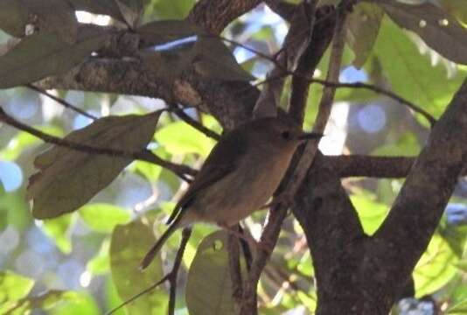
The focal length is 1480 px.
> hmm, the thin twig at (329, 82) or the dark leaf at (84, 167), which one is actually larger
The thin twig
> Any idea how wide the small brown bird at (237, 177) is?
About 4 centimeters
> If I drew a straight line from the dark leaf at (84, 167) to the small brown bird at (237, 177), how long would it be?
About 12 centimeters
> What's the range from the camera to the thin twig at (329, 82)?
About 72 centimeters
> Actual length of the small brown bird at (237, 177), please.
About 12 centimeters
